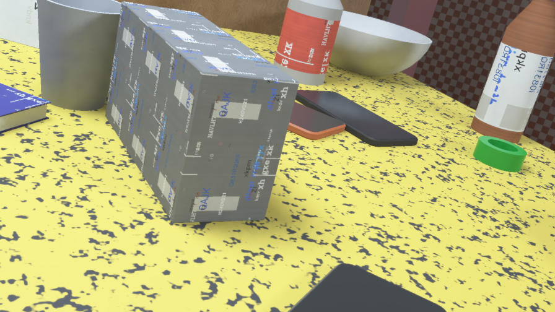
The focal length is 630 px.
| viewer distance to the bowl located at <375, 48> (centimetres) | 85 |
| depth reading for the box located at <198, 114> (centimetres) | 36 |
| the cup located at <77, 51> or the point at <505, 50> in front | cup located at <77, 51> |
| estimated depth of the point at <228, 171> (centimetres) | 38 |
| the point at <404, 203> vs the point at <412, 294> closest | point at <412, 294> |
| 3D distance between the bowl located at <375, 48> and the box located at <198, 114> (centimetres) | 54 |
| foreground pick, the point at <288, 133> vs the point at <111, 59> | point at <111, 59> |
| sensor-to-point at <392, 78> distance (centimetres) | 94 |
